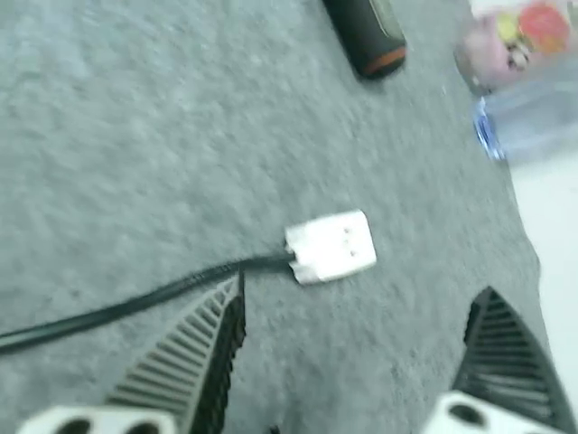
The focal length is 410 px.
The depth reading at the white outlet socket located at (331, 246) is 200 millimeters.
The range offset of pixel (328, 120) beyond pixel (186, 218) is 79 millimeters.
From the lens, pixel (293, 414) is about 188 millimeters away.
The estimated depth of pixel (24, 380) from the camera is 125 millimeters.
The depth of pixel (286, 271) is 204 millimeters.
